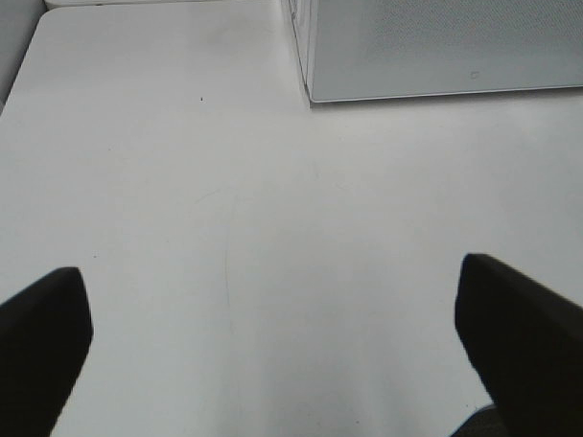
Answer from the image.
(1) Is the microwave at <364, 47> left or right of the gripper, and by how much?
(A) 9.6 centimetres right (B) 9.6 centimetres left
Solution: (A)
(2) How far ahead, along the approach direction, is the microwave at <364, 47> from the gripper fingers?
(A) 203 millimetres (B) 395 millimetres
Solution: (B)
